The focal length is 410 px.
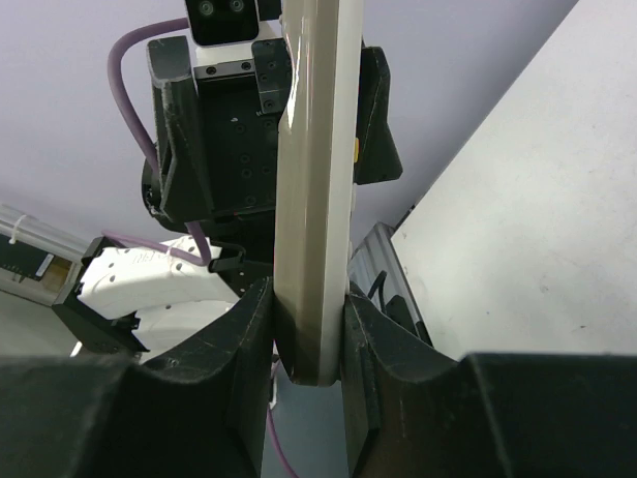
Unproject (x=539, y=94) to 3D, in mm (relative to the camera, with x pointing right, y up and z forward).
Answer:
(272, 178, 500)

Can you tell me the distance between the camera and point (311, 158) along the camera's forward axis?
111mm

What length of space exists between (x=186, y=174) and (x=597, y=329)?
0.33 m

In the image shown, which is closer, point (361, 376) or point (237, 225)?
point (361, 376)

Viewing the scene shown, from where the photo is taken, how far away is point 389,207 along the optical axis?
2.339 ft

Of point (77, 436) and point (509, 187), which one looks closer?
point (77, 436)

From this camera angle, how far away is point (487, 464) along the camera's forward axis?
0.103 ft

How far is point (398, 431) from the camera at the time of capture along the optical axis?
0.06 meters

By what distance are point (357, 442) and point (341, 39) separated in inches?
3.93

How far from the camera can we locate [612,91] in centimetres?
40.1

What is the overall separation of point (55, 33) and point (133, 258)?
37.1cm

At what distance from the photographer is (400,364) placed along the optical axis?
0.07m

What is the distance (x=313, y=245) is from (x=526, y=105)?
0.51 m

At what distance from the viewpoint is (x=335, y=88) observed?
11.1 cm

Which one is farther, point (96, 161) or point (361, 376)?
point (96, 161)

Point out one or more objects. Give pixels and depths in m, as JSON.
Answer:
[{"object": "remote", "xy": [314, 198], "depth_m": 0.112}]

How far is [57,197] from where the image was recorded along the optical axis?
26.86 inches

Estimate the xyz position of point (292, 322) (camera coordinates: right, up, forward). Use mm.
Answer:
(-8, -24, 119)
